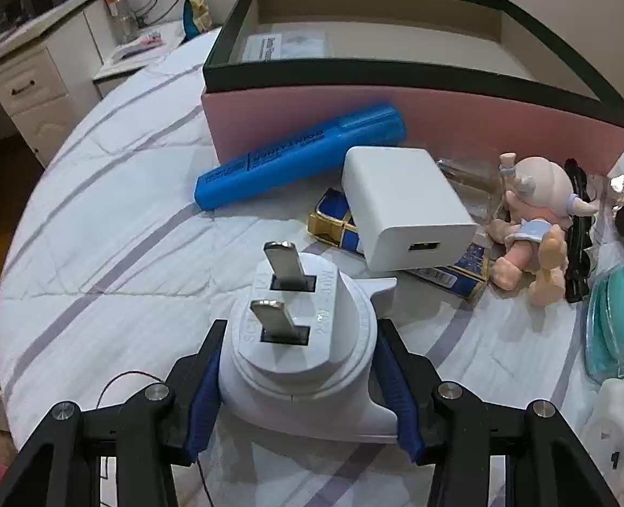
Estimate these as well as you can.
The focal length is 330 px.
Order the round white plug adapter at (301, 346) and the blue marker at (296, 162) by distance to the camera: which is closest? The round white plug adapter.
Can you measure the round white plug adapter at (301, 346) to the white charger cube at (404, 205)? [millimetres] 64 millimetres.
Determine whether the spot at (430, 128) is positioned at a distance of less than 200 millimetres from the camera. Yes.
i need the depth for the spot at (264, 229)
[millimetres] 147 millimetres.
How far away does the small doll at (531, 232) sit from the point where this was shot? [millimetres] 124 millimetres.
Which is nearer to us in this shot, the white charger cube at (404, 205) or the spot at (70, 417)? The spot at (70, 417).
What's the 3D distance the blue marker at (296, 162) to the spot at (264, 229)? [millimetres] 33 millimetres.
